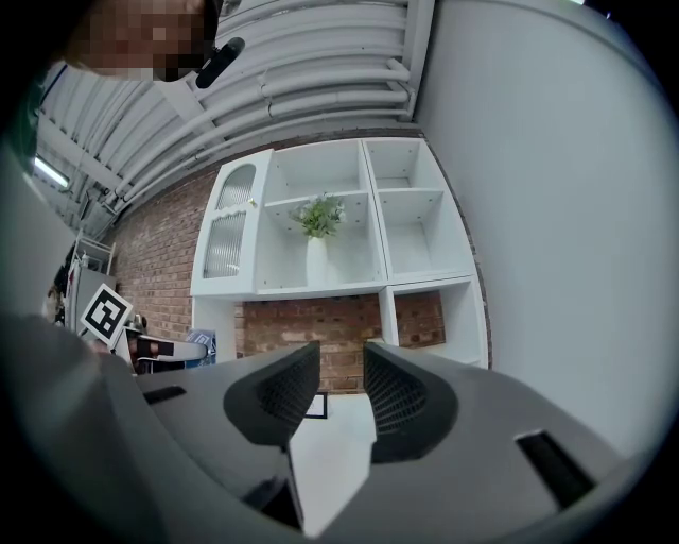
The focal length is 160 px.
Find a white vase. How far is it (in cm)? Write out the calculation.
Location: (316, 250)
Opposite edges: (317, 238), (317, 286)
Span in pixels = 286 - 238 = 48 px
Real span ≈ 16.8 cm
Distance from the camera = focal length * real span / span in pixels = 160 * 16.8 / 48 = 56.0 cm
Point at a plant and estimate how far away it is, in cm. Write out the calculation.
Location: (319, 216)
Opposite edges: (303, 226), (343, 206)
Span in pixels = sqrt((343 - 303)^2 + (226 - 206)^2) = 45 px
Real span ≈ 15.5 cm
Distance from the camera = focal length * real span / span in pixels = 160 * 15.5 / 45 = 55.1 cm
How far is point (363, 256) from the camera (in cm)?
73.0
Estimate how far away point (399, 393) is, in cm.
7.0
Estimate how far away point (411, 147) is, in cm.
64.0
